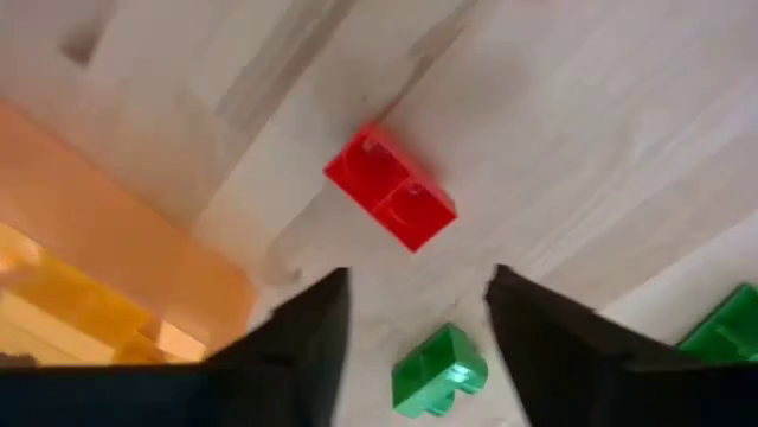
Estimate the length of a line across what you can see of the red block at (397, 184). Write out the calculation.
Physical span ≈ 3.4 cm
Opposite edges: (369, 212), (417, 165)
Apparent span = √((417 − 369)² + (212 − 165)²) = 67 px
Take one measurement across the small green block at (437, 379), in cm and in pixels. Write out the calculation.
Physical span ≈ 4.1 cm
Opposite edges: (412, 350), (454, 400)
Apparent span = √((454 − 412)² + (400 − 350)²) = 65 px
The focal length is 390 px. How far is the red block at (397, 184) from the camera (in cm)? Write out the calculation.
Distance = focal length × physical span ÷ apparent span = 390 × 3.4 ÷ 67 = 19.8 cm
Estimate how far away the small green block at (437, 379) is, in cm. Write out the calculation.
Distance = focal length × physical span ÷ apparent span = 390 × 4.1 ÷ 65 = 24.6 cm
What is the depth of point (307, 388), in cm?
6.4
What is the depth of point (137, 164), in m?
0.232
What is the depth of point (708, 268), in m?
0.234
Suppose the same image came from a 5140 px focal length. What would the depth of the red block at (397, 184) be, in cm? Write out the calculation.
Distance = focal length × physical span ÷ apparent span = 5140 × 3.4 ÷ 67 = 260.8 cm
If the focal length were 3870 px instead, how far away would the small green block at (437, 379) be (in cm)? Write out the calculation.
Distance = focal length × physical span ÷ apparent span = 3870 × 4.1 ÷ 65 = 244.1 cm
